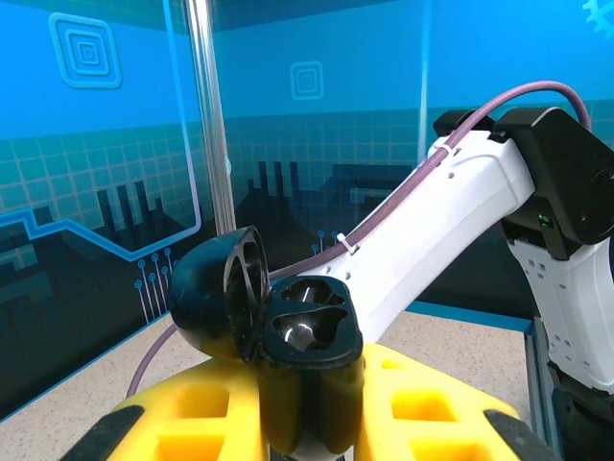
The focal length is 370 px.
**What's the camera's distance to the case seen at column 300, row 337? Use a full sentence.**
The camera is separated from the case seen at column 300, row 337 by 7.4 cm.

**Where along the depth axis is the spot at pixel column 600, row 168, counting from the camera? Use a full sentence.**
From the lens, the spot at pixel column 600, row 168 is about 24.6 cm away.

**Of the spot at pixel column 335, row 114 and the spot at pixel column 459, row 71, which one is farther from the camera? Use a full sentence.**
Of the spot at pixel column 459, row 71 and the spot at pixel column 335, row 114, the one with the larger depth is the spot at pixel column 335, row 114.

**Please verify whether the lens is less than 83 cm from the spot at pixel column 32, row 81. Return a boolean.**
True

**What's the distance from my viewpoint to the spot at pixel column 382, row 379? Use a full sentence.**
The estimated depth of the spot at pixel column 382, row 379 from the camera is 7.0 cm.

